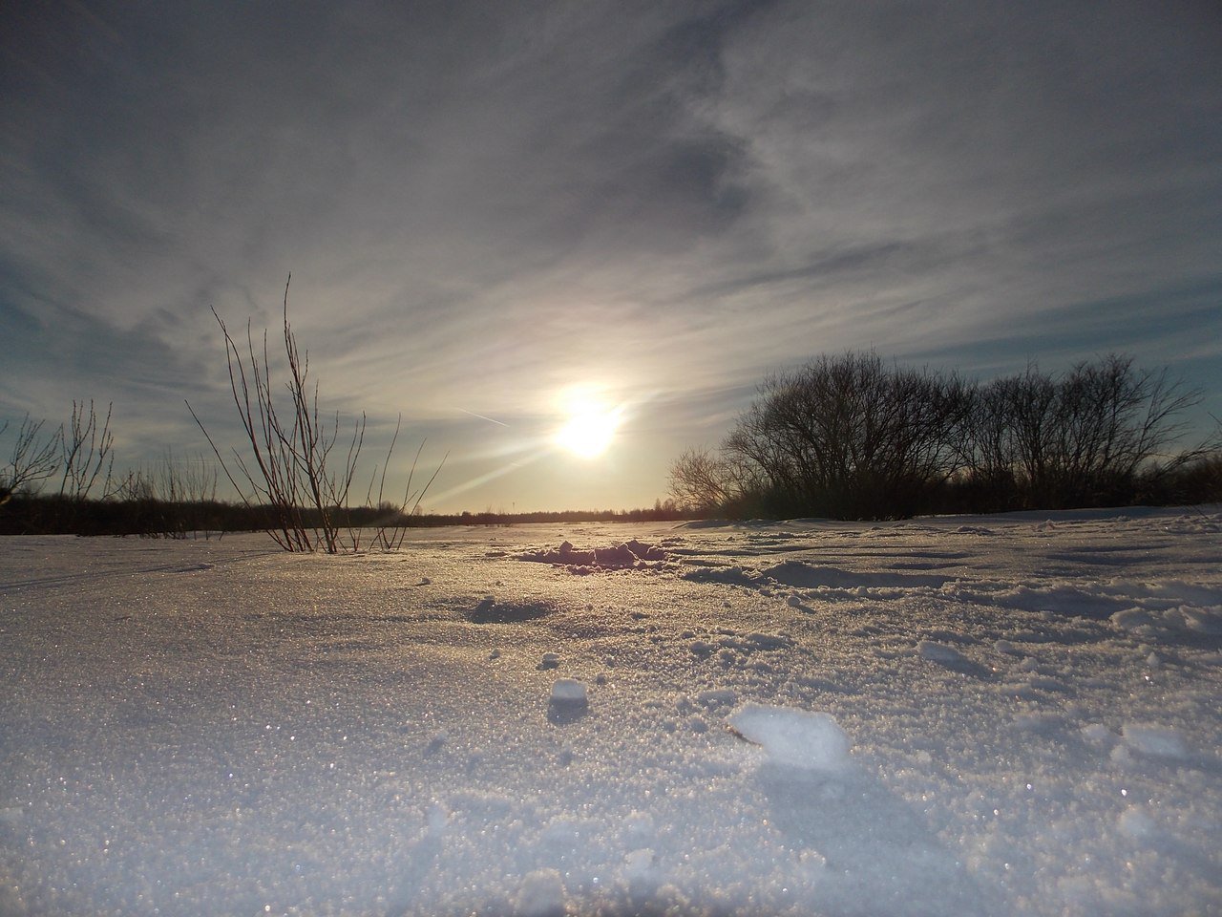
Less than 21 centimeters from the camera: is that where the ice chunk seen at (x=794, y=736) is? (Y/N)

N.

